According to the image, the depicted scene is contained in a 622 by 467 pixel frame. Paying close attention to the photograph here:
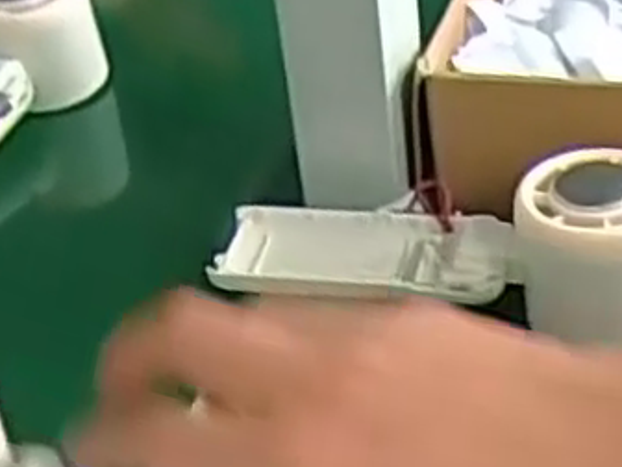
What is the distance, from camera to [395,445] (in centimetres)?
27.7

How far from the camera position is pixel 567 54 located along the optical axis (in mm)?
483

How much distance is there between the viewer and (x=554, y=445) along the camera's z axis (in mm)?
275

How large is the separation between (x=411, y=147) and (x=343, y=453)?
0.23m

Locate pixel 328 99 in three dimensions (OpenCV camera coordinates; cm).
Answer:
(0.7, -5.2, 50.1)

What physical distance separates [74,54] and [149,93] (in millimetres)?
839

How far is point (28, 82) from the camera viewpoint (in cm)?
61.1

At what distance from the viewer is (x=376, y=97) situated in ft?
1.61

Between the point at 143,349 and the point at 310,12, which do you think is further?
the point at 310,12

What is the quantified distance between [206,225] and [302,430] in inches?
50.91

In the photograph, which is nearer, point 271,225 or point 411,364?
point 411,364

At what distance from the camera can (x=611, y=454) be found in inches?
10.75

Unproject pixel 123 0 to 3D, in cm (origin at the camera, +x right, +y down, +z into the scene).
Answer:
(-19.3, -24.2, 138.2)

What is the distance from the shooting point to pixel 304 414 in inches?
11.40

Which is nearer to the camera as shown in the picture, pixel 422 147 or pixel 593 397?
pixel 593 397

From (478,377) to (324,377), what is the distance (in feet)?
0.12

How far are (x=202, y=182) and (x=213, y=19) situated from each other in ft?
0.84

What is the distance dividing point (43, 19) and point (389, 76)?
0.21 metres

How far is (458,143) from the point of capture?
48.3cm

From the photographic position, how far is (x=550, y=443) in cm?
27.5

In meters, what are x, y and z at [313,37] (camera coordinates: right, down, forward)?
(0.001, -0.072, 0.477)

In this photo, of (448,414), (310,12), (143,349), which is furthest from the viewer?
(310,12)

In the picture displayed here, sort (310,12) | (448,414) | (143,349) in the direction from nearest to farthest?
(448,414)
(143,349)
(310,12)
